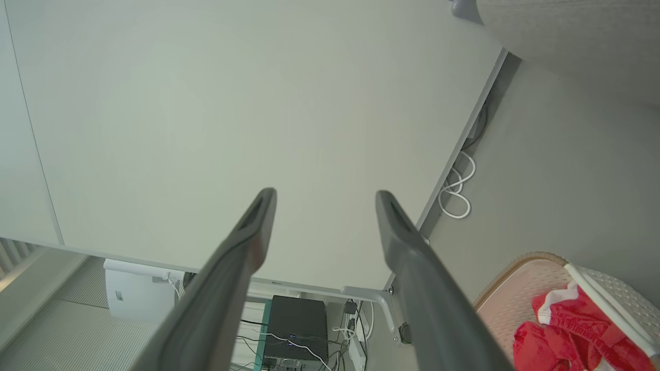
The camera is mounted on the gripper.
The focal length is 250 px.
depth at point (433, 54) = 60 cm
Euclidean point (455, 184)–the basket at (515, 293) = 42 cm
depth margin point (285, 90) over the basket at (515, 293) = 20 cm
point (455, 184) or point (186, 95) farther away = Point (455, 184)
